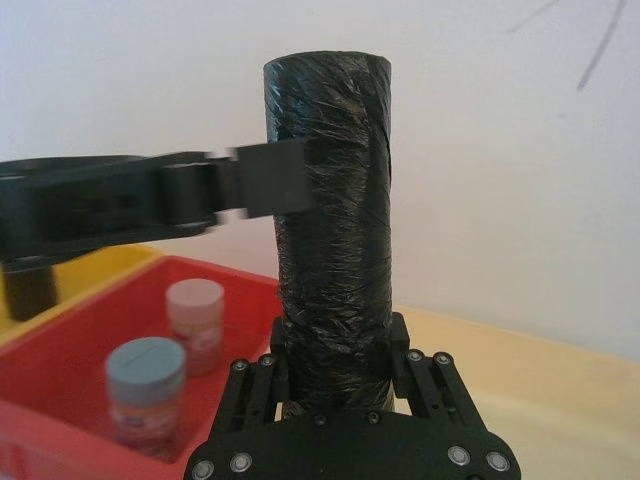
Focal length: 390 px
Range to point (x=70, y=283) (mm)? approximately 453 mm
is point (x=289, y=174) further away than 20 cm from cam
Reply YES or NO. NO
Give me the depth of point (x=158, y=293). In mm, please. approximately 412 mm
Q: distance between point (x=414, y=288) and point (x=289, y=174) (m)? approximately 0.379 m
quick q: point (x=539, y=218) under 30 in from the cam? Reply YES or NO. YES
